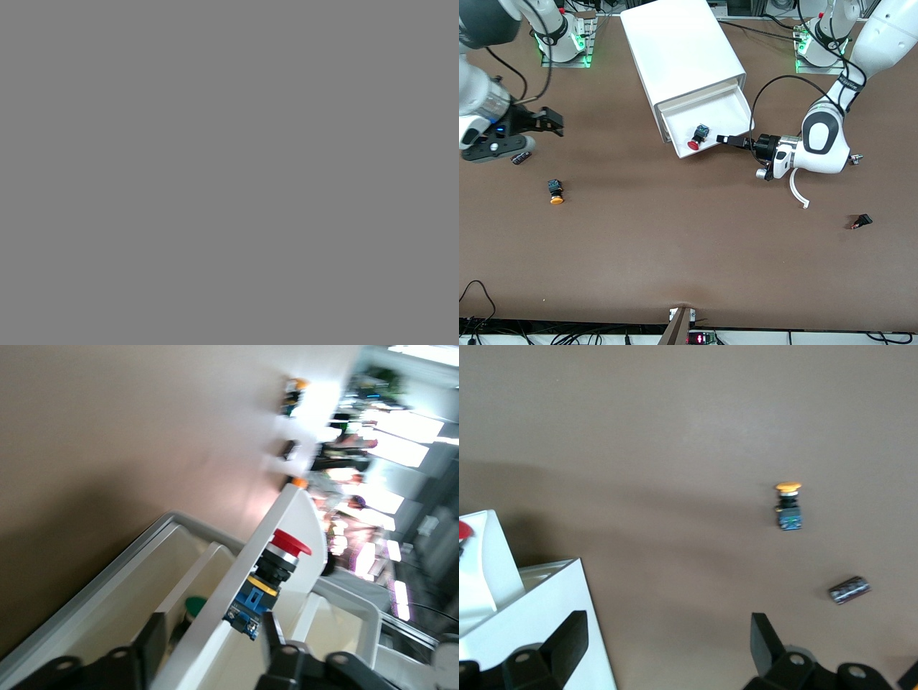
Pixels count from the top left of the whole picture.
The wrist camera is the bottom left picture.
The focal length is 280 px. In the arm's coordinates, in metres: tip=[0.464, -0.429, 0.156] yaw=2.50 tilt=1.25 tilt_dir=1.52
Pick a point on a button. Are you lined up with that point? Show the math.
Button: pixel (276, 569)
Going straight down, the gripper lands at: (31, 513)
Error right in the image ≈ 0.057 m
Error up in the image ≈ -0.013 m
Image right, in the arm's axes = (cos(yaw), sin(yaw)) = (cos(2.50), sin(2.50)) = (-0.801, 0.598)
Image up, in the arm's axes = (-sin(yaw), cos(yaw)) = (-0.598, -0.801)
Move = error right * image right + error up * image up = 0.057 * (-0.801, 0.598) + (-0.013) * (-0.598, -0.801) = (-0.038, 0.044) m
Target = tip + move = (0.464, -0.429) + (-0.038, 0.044) = (0.426, -0.385) m
Distance to move = sqrt((-0.038)^2 + 0.044^2) = 0.058 m
Lined up (within 0.02 m)? 0.058 >= 0.02, so no
